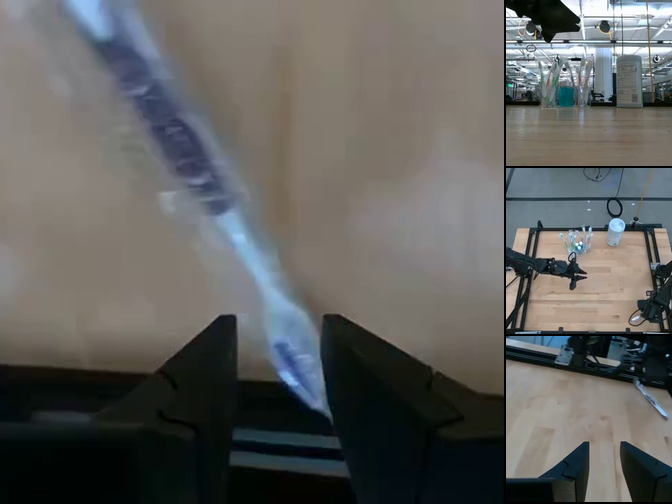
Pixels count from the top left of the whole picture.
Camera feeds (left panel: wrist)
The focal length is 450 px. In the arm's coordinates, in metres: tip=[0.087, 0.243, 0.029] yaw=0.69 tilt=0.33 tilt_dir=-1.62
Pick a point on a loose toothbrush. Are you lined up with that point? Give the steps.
Loose toothbrush: at (191, 176)
Going straight down, the gripper lands at: (294, 261)
Error right in the image ≈ -0.030 m
Error up in the image ≈ 0.025 m
Image right, in the arm's axes = (cos(yaw), sin(yaw)) = (cos(0.69), sin(0.69)) = (0.771, 0.637)
Image up, in the arm's axes = (-sin(yaw), cos(yaw)) = (-0.637, 0.771)
Move = error right × image right + error up × image up = -0.030 × (0.771, 0.637) + 0.025 × (-0.637, 0.771) = (-0.039, 0.000) m
Goal = tip + move = (0.087, 0.243) + (-0.039, 0.000) = (0.048, 0.243) m
Length of the move = √((-0.039)² + 0.000²) = 0.039 m
Lined up (within 0.02 m)? 0.039 ≥ 0.02, so no
